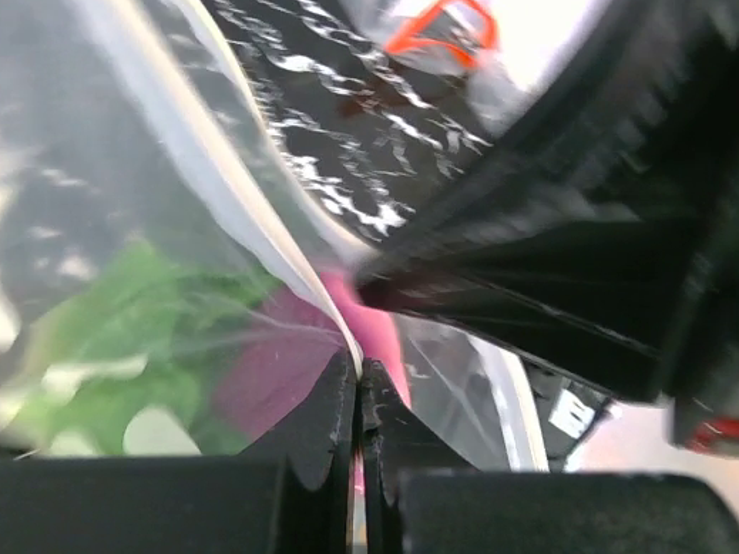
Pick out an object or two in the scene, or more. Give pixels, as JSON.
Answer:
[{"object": "pale zipper", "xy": [235, 167]}]

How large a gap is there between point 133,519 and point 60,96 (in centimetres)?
37.0

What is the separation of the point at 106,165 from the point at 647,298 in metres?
0.324

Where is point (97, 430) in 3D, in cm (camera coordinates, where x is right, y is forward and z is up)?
(-14.8, 29.6, -8.4)

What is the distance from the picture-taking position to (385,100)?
50.5 centimetres

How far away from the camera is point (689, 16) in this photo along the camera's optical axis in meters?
0.062

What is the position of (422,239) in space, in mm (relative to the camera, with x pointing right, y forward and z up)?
(12, 126, 8)

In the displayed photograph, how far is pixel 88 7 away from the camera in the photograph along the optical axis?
34.6 cm

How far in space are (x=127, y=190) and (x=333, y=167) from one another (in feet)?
0.574

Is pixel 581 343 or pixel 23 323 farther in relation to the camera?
pixel 23 323

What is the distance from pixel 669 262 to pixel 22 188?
367 millimetres

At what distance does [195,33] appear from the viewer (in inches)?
17.18

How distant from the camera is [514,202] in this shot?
101 mm

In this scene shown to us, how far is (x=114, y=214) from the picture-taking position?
0.334 meters

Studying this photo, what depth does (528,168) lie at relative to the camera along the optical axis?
0.100 m

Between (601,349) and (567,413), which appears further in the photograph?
(567,413)

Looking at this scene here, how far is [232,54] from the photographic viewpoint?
1.465ft

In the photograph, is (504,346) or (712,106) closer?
(712,106)
